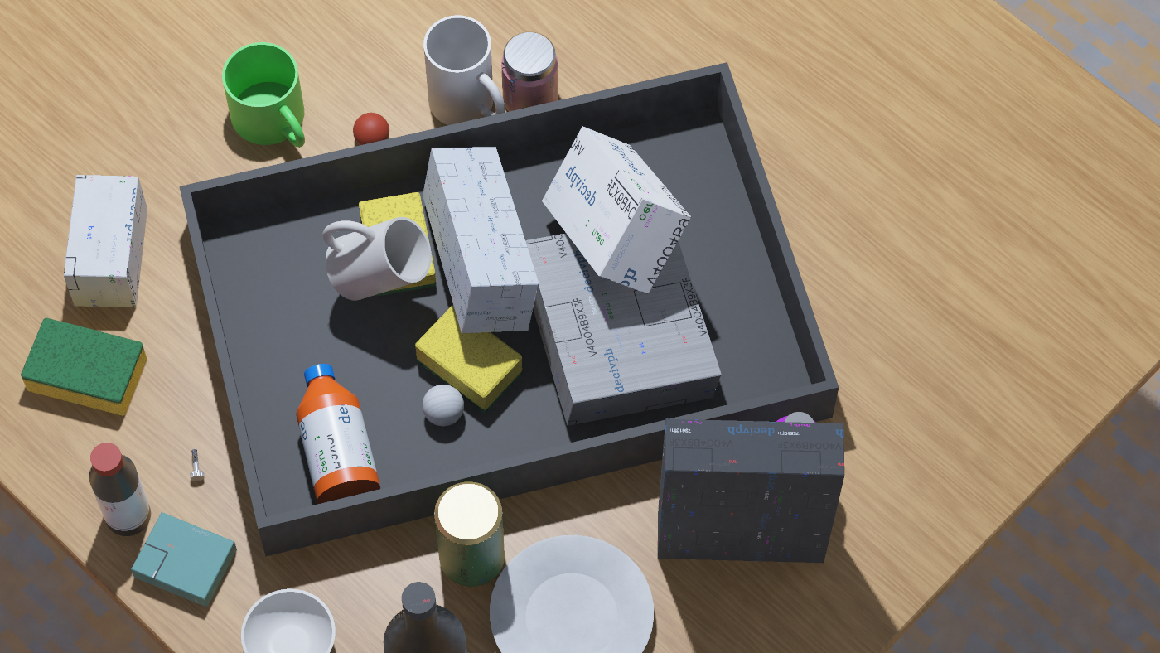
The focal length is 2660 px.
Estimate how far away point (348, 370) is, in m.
2.778
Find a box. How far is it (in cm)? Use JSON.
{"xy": [105, 241], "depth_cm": 276.7}
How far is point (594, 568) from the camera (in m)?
2.675
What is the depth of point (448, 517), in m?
2.576
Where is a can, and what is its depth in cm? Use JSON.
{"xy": [470, 534], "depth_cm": 256.9}
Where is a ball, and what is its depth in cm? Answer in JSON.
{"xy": [370, 128], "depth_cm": 286.8}
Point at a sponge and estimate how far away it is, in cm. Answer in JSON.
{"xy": [84, 366], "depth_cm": 274.1}
